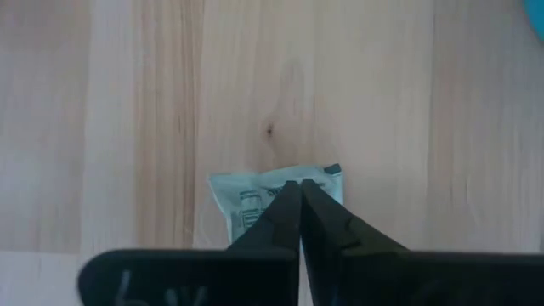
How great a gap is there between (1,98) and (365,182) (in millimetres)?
134

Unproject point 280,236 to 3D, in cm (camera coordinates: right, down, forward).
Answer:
(0.2, 1.9, 6.3)

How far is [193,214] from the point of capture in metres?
0.101

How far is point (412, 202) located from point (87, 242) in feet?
0.395

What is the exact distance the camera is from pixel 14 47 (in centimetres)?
9.7

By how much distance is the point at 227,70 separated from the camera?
10.0cm

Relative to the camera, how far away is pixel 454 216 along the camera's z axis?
0.334 ft

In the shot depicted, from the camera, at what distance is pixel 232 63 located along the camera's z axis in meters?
0.100

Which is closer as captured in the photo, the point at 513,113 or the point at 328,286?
the point at 328,286

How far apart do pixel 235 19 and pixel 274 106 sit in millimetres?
34

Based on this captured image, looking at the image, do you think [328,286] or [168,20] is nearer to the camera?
[328,286]

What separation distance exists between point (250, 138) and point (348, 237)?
0.172ft

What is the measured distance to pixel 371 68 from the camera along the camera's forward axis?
0.100 m

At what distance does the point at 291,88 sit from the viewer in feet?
0.331

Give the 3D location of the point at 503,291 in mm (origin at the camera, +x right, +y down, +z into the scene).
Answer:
(31, 18, 36)

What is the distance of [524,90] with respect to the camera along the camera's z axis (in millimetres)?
99
